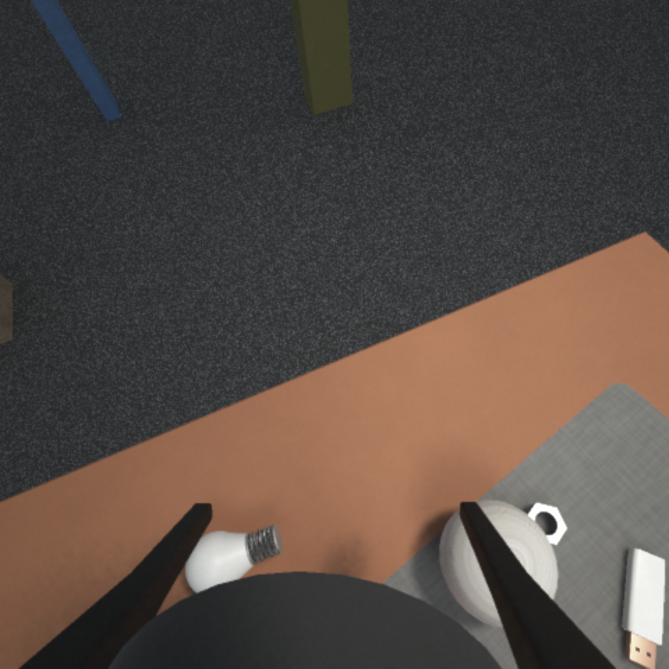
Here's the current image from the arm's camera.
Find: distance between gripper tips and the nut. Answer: About 15.8cm.
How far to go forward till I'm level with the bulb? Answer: Something like 5.8cm.
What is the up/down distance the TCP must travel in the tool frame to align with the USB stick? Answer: 8.9cm down in the tool frame.
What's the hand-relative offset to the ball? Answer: Travel 5.9cm right, 5.2cm down and 3.5cm forward.
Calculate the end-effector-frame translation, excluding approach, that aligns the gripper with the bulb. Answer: 6.0cm left and 6.6cm down in the end effector's frame.
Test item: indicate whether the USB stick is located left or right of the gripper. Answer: For the USB stick, it's right.
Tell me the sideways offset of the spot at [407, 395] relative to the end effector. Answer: Something like 4.3cm right.
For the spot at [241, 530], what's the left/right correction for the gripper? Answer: It comes to 6.4cm left.
